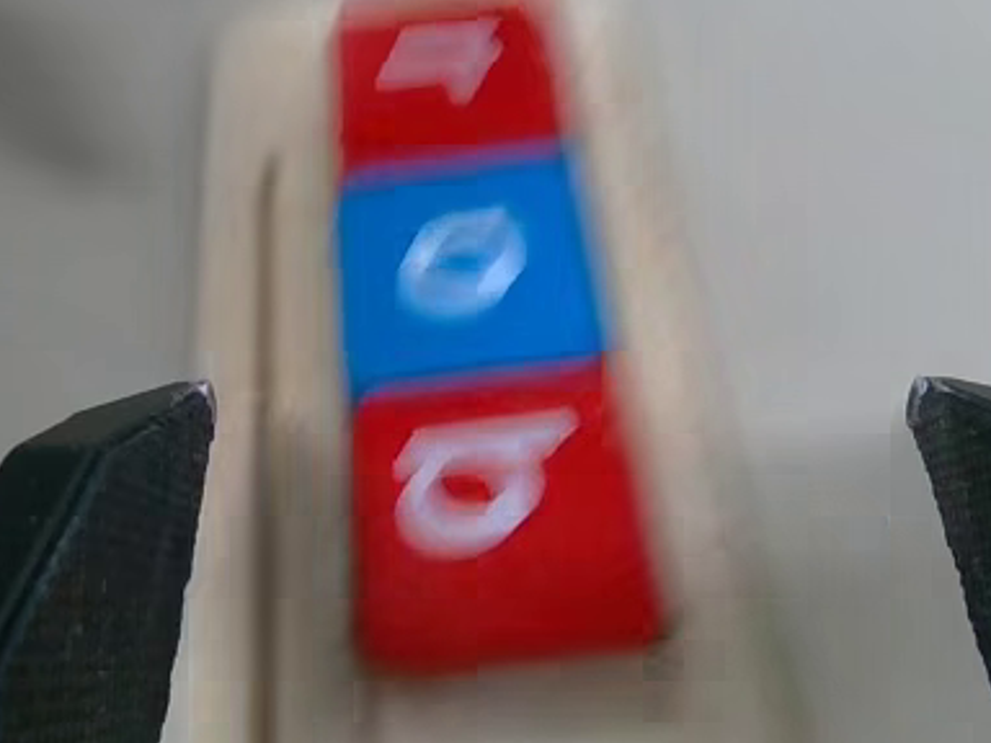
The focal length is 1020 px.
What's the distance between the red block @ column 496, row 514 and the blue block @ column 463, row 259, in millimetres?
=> About 33 millimetres
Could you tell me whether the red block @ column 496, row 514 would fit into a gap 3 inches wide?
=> Yep
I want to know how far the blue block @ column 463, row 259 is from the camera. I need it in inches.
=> About 5.0 inches
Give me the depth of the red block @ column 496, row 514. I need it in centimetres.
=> About 10.9 centimetres
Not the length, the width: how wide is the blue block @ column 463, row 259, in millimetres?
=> About 30 millimetres
